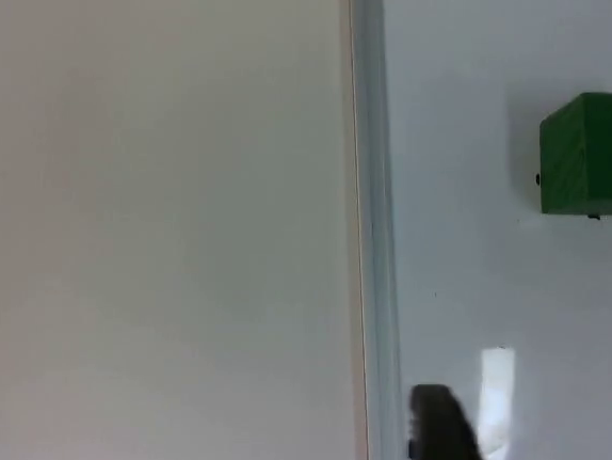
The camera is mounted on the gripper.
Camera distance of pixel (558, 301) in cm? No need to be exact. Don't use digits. thirty-three centimetres
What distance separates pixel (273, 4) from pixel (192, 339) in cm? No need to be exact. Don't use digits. eighteen centimetres
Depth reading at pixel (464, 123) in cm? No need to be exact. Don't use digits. thirty-five centimetres
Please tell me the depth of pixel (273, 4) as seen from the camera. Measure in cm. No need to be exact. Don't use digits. thirty-five centimetres
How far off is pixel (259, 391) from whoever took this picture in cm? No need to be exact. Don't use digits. thirty-two centimetres
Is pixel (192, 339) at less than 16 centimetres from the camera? no
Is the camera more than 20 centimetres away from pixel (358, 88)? yes
